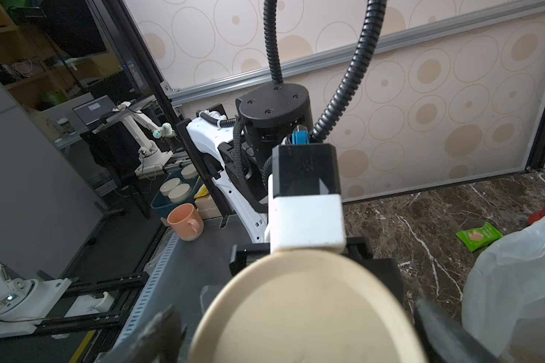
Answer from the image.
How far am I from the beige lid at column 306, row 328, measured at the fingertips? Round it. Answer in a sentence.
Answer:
The straight-line distance between the gripper tips and the beige lid at column 306, row 328 is 1 centimeter.
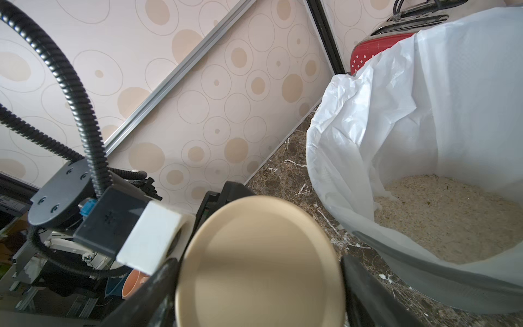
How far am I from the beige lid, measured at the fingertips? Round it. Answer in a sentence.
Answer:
The straight-line distance between the gripper tips and the beige lid is 1 centimeter.
